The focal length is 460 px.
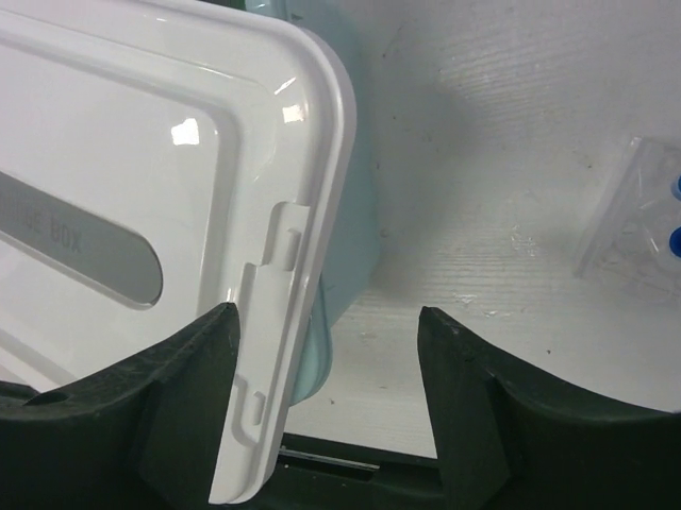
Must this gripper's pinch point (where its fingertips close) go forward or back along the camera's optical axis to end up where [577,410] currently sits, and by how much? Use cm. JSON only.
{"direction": "back", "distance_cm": 8.6}

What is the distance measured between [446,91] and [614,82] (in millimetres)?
89

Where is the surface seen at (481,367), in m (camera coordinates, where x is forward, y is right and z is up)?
(0.091, 0.028, -0.022)

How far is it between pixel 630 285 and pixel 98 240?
28.4 centimetres

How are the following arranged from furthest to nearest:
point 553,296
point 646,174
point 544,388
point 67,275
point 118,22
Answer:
point 553,296, point 646,174, point 67,275, point 118,22, point 544,388

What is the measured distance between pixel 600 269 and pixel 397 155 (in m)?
0.140

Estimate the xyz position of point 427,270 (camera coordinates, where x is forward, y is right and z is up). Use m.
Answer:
(0.315, 0.059, -0.010)

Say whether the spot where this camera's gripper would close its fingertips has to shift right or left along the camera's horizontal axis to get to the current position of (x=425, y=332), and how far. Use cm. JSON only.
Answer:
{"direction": "right", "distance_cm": 2.9}

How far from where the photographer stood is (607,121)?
0.821 feet

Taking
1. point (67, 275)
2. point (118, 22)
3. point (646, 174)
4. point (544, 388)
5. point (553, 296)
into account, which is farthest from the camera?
point (553, 296)

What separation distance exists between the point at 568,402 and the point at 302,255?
11.2 cm

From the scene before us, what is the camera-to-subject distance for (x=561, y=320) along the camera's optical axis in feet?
0.942

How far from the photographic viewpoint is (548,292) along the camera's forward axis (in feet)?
0.939

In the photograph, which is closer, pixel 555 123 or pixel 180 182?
pixel 180 182

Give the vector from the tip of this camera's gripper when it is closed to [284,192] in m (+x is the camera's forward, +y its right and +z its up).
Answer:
(0.012, -0.015, 0.040)

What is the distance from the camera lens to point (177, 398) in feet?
0.286

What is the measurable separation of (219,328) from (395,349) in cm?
23.7

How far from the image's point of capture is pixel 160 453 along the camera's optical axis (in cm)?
7.9

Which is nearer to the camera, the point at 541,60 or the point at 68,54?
the point at 68,54

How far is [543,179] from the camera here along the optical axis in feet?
0.888

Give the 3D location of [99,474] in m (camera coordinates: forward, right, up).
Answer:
(0.060, -0.032, -0.029)

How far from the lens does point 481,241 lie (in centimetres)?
29.5

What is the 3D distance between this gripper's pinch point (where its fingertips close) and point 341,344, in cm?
21.7

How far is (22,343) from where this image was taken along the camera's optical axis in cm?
25.0

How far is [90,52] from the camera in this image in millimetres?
185

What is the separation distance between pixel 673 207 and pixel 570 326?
8.8 cm
